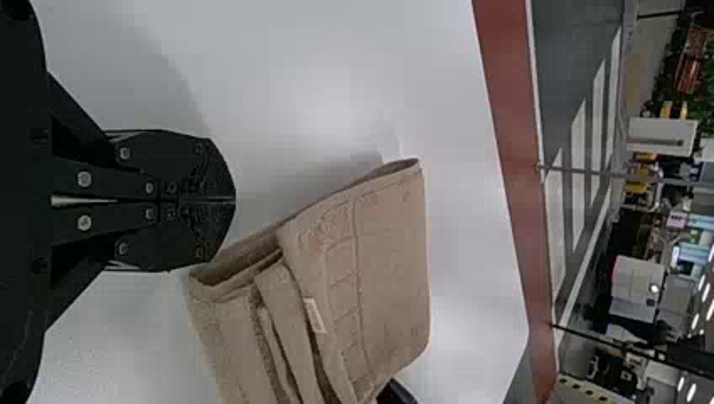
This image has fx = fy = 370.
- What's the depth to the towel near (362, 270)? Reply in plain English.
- The towel near (362, 270) appears at a camera distance of 0.27 m.
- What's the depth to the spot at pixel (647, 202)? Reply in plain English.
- The spot at pixel (647, 202) appears at a camera distance of 7.26 m.
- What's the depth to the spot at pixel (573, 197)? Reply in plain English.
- The spot at pixel (573, 197) appears at a camera distance of 4.43 m.
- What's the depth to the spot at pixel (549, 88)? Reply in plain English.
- The spot at pixel (549, 88) appears at a camera distance of 3.10 m.
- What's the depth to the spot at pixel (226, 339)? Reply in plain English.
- The spot at pixel (226, 339) appears at a camera distance of 0.21 m.
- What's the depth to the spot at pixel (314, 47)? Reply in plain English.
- The spot at pixel (314, 47) appears at a camera distance of 0.25 m.
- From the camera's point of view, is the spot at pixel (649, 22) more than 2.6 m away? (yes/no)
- Yes.
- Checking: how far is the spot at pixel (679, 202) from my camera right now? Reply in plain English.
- The spot at pixel (679, 202) appears at a camera distance of 7.21 m.
